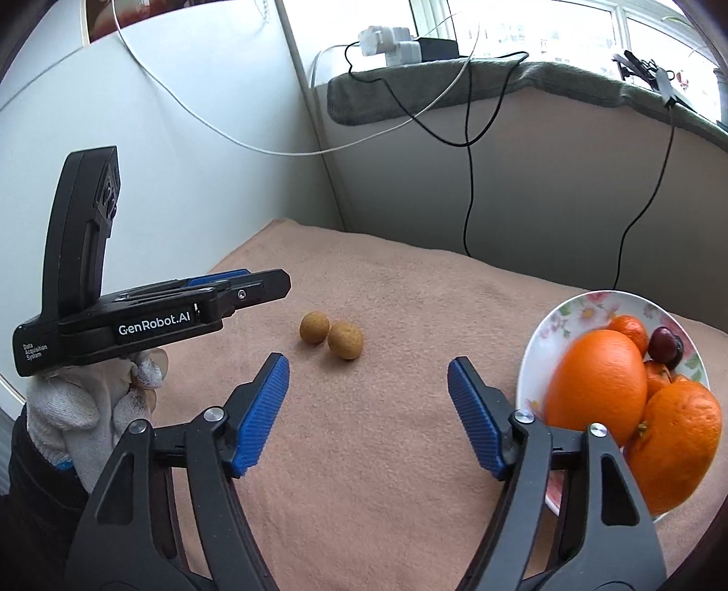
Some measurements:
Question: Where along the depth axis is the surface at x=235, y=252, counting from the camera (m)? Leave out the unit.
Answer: 0.372

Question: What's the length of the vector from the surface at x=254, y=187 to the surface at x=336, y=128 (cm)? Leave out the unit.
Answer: 16.6

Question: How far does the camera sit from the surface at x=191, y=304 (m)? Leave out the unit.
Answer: 0.102

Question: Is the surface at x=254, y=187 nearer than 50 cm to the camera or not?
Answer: yes

